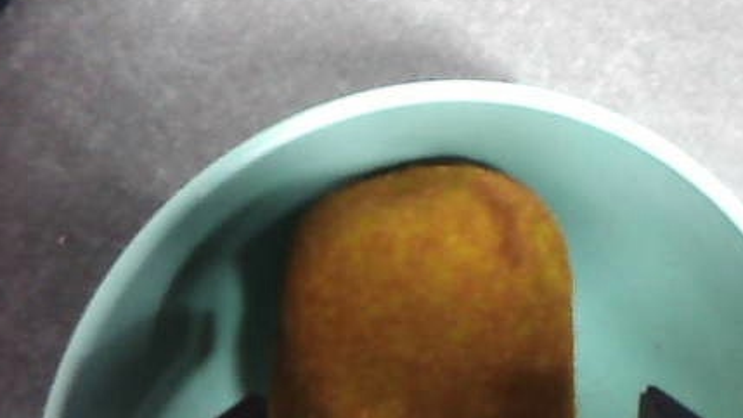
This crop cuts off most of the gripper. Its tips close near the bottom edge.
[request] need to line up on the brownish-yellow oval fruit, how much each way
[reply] Slide 0.6cm left and 0.7cm up.
